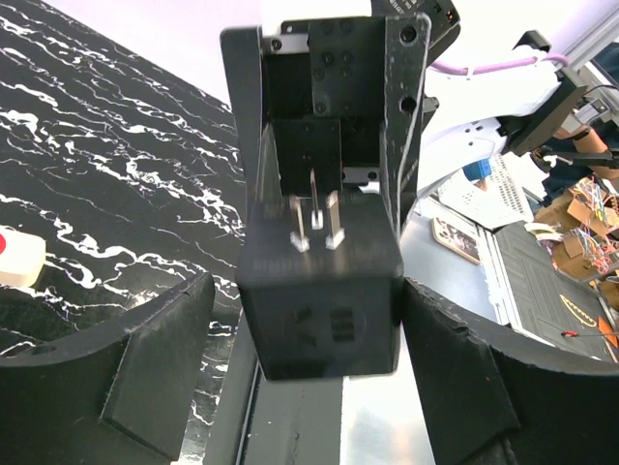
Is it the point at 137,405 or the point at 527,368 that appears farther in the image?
the point at 137,405

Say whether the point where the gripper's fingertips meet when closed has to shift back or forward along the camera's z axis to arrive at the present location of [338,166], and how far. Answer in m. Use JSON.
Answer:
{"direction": "forward", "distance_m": 0.084}

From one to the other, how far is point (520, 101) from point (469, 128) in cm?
6.3

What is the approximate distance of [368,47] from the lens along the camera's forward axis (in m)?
0.198

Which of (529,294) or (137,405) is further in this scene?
(529,294)

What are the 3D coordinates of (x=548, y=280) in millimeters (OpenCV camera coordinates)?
(1947, 363, 3057)

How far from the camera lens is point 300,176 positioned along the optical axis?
24.0 centimetres

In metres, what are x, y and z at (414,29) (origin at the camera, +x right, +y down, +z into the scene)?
(0.050, -0.100, 0.182)

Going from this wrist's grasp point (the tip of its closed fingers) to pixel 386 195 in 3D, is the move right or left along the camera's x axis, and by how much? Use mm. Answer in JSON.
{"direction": "right", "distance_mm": 37}

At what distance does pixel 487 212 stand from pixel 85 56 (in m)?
0.933

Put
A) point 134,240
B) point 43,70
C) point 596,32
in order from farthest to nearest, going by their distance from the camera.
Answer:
point 596,32 → point 43,70 → point 134,240

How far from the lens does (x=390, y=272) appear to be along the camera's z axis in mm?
128

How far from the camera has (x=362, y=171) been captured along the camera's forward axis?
0.798 ft

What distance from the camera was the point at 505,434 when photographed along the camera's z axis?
6.9 cm

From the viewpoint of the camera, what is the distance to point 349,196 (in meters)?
0.170

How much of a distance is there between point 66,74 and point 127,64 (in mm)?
110

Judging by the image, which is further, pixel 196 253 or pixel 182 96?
pixel 182 96

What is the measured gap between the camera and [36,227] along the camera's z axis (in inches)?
16.45

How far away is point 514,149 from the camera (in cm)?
47.7

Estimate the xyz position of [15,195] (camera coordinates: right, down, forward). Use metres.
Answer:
(-0.336, -0.046, 0.425)

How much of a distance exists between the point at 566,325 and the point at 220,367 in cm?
312.1

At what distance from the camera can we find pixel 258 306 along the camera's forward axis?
0.136 m

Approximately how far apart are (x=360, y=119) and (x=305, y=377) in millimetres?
150

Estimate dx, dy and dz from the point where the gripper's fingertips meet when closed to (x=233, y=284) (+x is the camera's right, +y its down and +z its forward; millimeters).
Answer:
(-103, 46, 365)

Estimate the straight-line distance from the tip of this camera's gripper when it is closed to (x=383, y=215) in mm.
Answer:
42

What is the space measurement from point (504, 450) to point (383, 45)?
187 mm

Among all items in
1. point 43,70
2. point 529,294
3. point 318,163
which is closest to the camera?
point 318,163
